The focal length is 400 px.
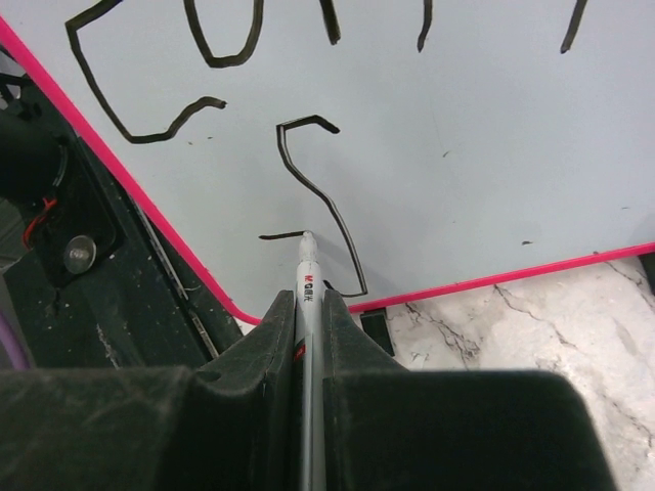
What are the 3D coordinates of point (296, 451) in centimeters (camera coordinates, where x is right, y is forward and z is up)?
(-0.8, 8.9, -4.5)

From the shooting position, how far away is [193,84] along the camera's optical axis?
13.7cm

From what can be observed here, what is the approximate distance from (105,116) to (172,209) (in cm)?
4.5

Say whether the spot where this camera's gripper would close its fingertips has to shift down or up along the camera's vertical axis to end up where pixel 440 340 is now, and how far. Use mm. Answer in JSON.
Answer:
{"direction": "down", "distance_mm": 34}

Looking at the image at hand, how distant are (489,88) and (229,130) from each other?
9.4 cm

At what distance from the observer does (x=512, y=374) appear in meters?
0.04

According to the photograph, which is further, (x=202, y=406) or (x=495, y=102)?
(x=495, y=102)

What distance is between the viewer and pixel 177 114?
144mm

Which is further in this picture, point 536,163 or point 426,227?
point 426,227

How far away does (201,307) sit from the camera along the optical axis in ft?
0.93

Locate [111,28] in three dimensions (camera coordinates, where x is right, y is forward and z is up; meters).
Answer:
(-0.069, 0.124, 0.069)

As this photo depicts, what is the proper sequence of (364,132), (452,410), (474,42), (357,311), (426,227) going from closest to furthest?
1. (452,410)
2. (474,42)
3. (364,132)
4. (426,227)
5. (357,311)

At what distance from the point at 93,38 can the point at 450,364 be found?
0.22 metres

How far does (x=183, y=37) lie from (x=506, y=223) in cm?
15.0

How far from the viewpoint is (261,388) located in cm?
6.8

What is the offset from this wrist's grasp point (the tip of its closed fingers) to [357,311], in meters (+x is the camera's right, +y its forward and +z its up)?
(0.022, 0.079, -0.016)

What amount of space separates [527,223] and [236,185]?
13.1 cm

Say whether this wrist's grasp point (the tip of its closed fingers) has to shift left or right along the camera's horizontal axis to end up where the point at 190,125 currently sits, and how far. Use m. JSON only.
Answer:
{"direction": "left", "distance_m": 0.045}

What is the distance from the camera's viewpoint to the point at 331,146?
0.506 ft

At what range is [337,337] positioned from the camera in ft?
0.32

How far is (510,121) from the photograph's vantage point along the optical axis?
0.485 ft

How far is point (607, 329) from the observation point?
209mm

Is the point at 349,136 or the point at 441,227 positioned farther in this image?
the point at 441,227

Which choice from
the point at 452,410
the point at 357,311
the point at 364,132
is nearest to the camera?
the point at 452,410

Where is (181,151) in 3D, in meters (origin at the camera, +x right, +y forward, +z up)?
(-0.057, 0.154, 0.037)

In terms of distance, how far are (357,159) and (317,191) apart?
0.02 m

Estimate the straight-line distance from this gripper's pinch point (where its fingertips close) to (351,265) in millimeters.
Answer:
55
